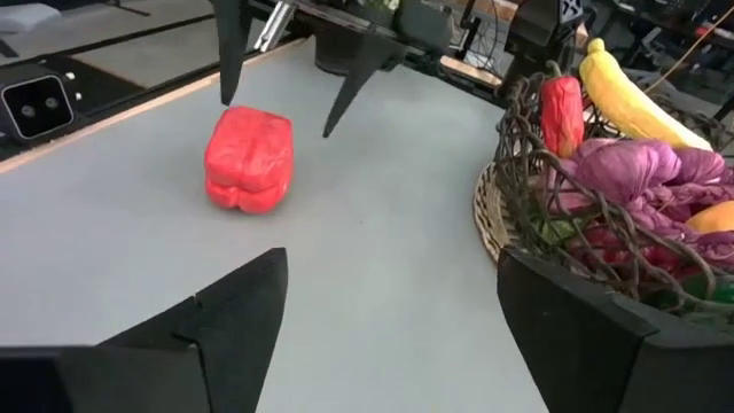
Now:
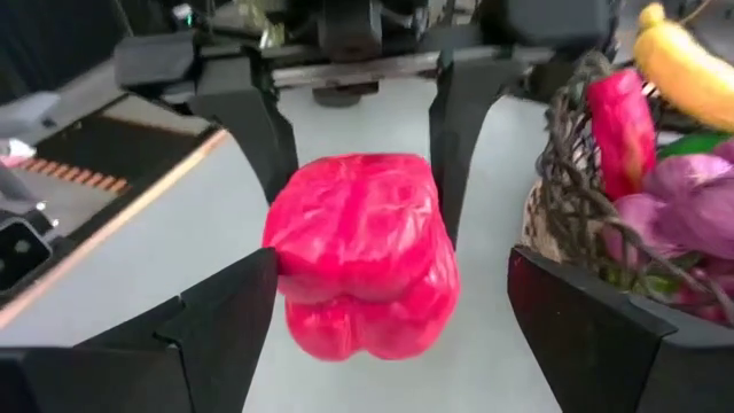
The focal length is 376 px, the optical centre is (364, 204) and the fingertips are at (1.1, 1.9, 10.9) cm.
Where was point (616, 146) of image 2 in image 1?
[556, 132]
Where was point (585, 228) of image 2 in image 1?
[523, 165]
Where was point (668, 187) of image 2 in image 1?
[584, 156]
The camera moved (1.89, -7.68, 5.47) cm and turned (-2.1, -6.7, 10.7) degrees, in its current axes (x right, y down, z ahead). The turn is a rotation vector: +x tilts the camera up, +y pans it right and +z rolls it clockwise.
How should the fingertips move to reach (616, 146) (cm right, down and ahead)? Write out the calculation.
Match in image 1: (556, 132)
Lens distortion: small
With the camera's turn undone = (556, 132) rotated by (2.1, 6.7, -10.7) degrees = (597, 71)
Parallax in y = 71 - 146 = -75 px
Pixels from centre = 71 - 204 = -133 px
Depth = (focal length * move down - pixels from centre * move ahead) / parallax = (376 * (-7.68) - (-133) * 5.47) / (-75) = (-2887.68 - (-727.51)) / (-75) = -2160.17 / (-75) = 28.8 cm
Right of the camera: about 19.5 cm
Down from the camera: about -4.5 cm
Offset = (right, down, depth) - fingertips = (19.5, -4.5, 28.8) - (1.1, 1.9, 10.9) = (18.4, -6.4, 17.9) cm
Between the fingers? no
